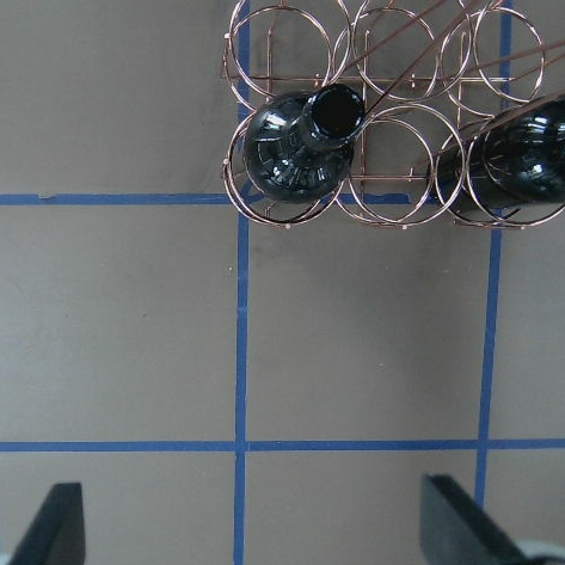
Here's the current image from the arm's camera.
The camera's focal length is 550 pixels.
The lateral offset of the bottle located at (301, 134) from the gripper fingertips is 3.7 centimetres to the right.
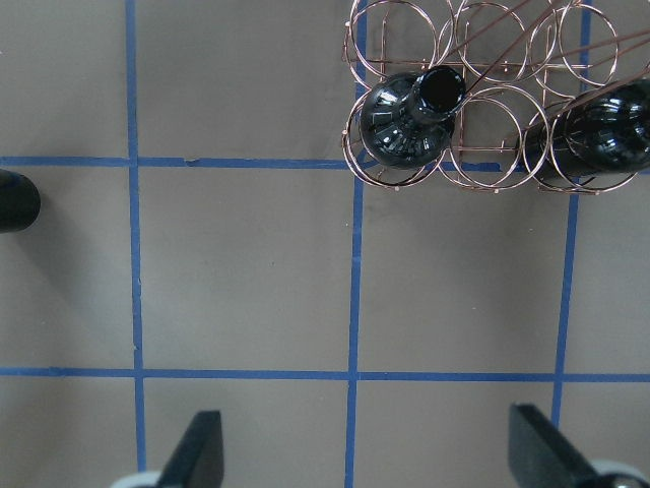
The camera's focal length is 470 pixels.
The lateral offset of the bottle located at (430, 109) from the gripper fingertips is 4.3 centimetres to the right.
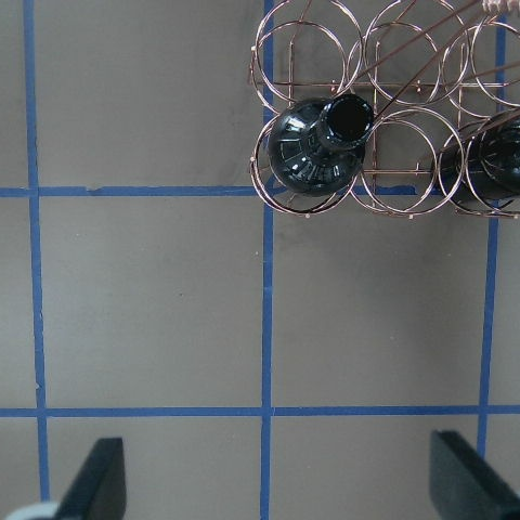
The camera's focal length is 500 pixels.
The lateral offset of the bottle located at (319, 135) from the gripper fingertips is 3.6 centimetres to the right.
